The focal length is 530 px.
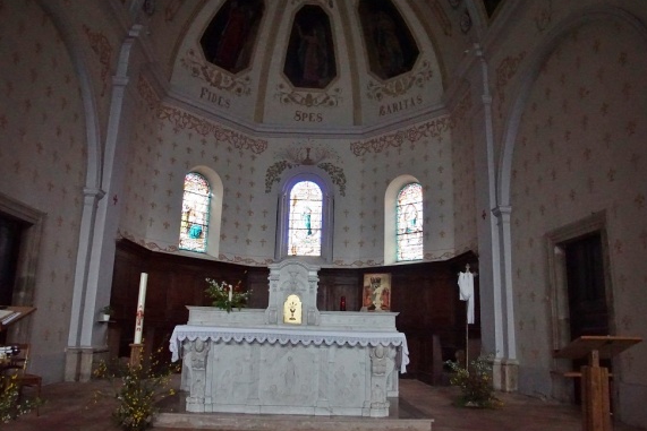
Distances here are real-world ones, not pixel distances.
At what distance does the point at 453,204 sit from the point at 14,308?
11642mm

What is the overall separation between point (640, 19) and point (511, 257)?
5.58 metres

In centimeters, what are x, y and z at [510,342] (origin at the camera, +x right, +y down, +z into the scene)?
(403, 273, 1132)

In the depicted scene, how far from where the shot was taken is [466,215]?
14.4 metres

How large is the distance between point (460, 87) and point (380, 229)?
500 cm

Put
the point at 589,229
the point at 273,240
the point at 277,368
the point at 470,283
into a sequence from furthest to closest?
1. the point at 273,240
2. the point at 470,283
3. the point at 589,229
4. the point at 277,368

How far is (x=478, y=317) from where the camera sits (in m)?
13.1

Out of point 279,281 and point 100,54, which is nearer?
point 279,281

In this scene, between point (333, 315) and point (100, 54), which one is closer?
point (333, 315)

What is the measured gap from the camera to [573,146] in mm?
9673

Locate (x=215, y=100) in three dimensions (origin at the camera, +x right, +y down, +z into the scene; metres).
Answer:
(-3.55, -3.81, 17.29)

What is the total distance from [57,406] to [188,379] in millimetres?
2234

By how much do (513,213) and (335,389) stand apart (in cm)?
651

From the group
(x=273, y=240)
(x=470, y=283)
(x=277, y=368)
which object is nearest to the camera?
(x=277, y=368)

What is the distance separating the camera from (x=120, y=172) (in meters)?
12.8

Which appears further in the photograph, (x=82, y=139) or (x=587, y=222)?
(x=82, y=139)

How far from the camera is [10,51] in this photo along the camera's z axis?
8.93 metres

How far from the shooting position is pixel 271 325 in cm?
800

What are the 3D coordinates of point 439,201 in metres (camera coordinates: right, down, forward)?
(3.45, -0.41, 15.68)

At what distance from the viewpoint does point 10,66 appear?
8970 millimetres

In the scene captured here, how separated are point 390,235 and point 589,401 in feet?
41.1

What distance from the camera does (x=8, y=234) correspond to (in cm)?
963

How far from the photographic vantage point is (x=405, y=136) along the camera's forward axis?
17.1m
